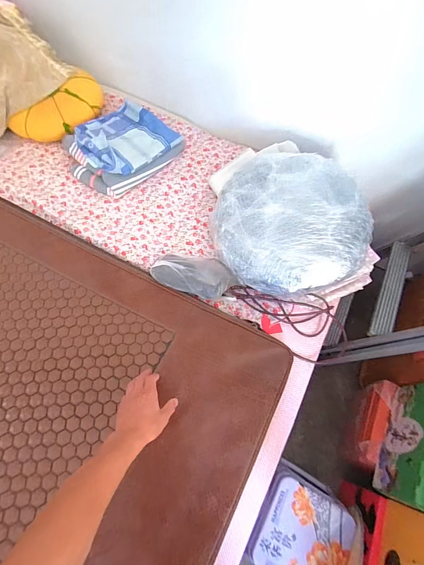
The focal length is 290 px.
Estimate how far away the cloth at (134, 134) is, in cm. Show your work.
Opposite edges: (86, 162), (158, 117)
Physical size ~ 29.3 cm
Size in pixels = sqrt((158 - 86)**2 + (162 - 117)**2) = 85 px
Depth = focal length * physical size / size in pixels = 290 * 29.3 / 85 = 100.0 cm
